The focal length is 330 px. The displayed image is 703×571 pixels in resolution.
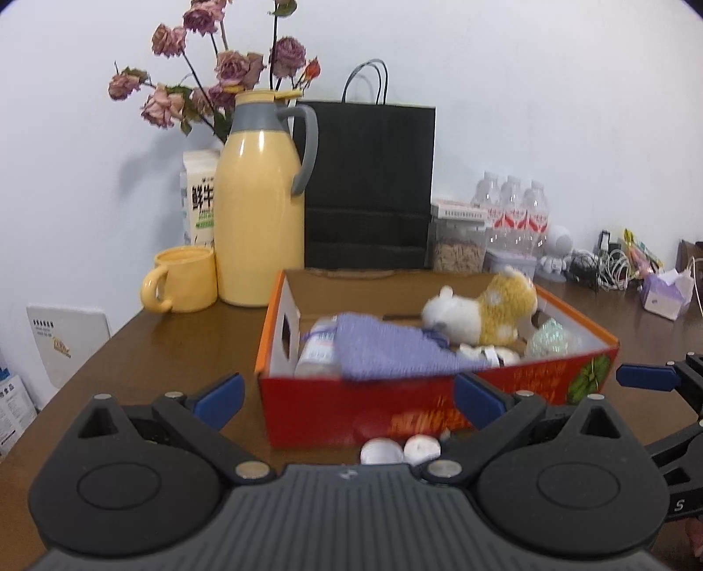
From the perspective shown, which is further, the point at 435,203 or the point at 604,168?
the point at 604,168

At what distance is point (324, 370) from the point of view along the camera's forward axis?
0.256m

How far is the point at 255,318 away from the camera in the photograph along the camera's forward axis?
1.409ft

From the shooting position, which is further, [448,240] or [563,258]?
[563,258]

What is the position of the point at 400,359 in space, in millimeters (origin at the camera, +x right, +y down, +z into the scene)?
(34, 45, 219)

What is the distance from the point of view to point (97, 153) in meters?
0.587

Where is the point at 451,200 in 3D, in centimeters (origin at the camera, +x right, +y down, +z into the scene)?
(21.7, -19.7, 65.6)

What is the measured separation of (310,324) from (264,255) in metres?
0.119

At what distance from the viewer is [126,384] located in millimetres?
268

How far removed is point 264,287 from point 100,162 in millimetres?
615

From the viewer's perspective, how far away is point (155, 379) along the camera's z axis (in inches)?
11.19

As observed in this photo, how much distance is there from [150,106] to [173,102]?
3.9cm

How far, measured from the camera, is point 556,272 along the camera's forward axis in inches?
27.24

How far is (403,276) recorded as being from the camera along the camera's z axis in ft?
1.387

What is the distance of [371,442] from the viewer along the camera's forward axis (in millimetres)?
225

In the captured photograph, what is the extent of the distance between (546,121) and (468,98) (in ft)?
0.716

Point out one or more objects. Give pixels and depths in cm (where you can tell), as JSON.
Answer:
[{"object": "white-and-yellow plush toy", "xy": [479, 312], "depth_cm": 35.4}, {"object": "labelled bottle", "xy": [319, 352], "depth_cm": 27.9}, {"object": "open red cardboard box", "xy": [422, 409], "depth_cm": 21.7}, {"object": "purple knitted cloth", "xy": [387, 347]}]

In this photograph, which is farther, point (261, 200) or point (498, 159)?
point (498, 159)
